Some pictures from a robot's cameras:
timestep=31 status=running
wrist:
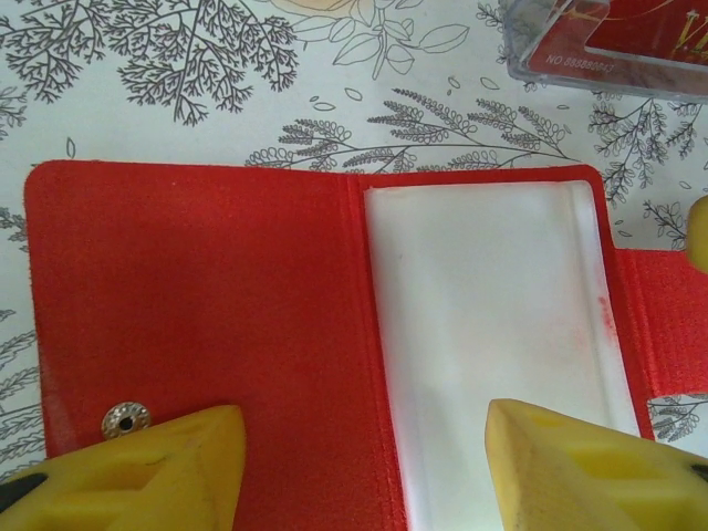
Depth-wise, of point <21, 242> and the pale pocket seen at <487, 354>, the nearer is point <21, 242>.
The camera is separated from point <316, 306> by 11.1 centimetres.
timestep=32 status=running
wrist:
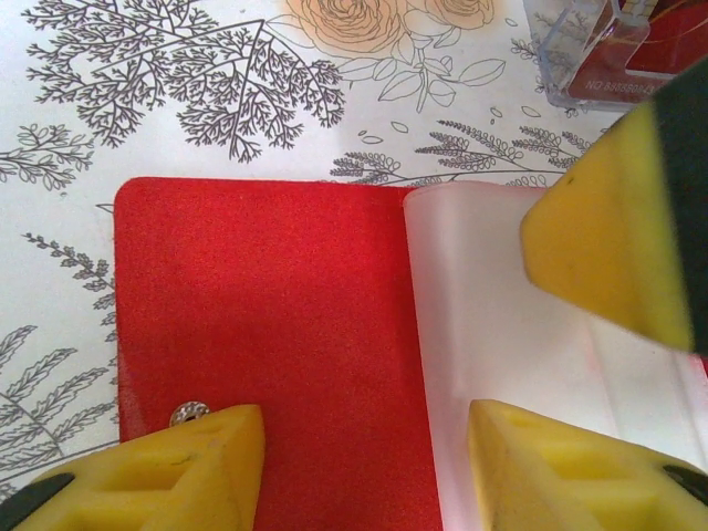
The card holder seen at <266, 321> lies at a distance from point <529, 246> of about 6.2 centimetres.
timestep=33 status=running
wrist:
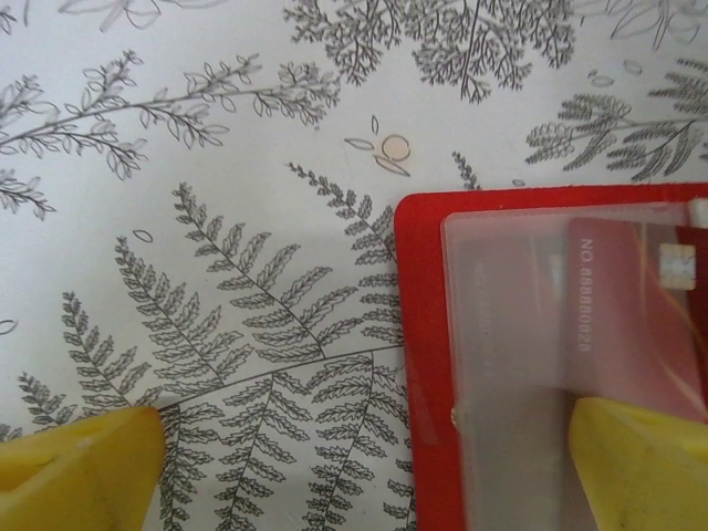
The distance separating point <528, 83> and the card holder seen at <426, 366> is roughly 8.2 centimetres.
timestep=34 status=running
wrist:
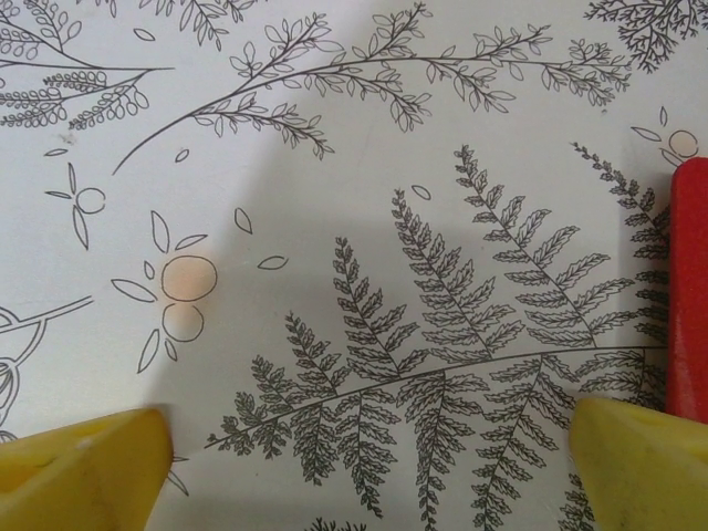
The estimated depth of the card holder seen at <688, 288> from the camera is 9.1 centimetres.
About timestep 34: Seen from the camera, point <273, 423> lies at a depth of 9.5 centimetres.
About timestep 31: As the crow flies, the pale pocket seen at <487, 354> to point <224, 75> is 10.8 centimetres.
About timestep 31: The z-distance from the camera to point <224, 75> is 11.7 centimetres.
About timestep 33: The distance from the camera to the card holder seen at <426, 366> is 10.3 centimetres.
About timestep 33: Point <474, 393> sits 10.2 centimetres from the camera.
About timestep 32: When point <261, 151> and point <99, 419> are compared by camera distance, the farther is point <261, 151>.
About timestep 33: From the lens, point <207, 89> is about 11.4 centimetres away.
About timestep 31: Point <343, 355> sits 11.2 centimetres from the camera.
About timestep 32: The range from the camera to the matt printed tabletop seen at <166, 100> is 11.5 centimetres.
